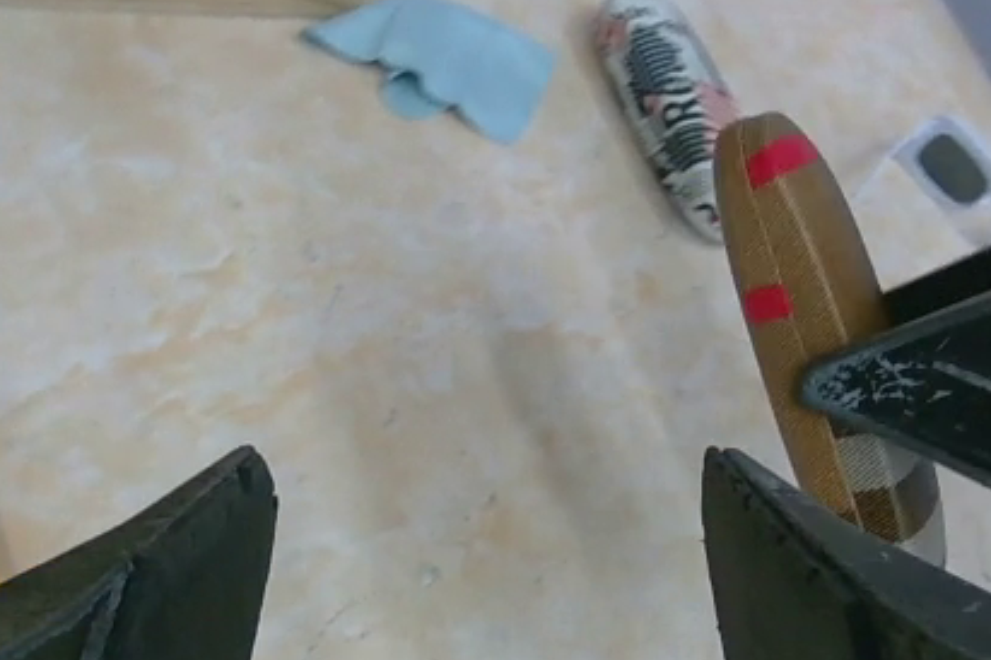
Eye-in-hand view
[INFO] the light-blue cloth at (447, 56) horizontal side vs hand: Left
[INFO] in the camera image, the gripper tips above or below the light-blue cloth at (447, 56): Below
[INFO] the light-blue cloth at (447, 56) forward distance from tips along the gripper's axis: 344 millimeters
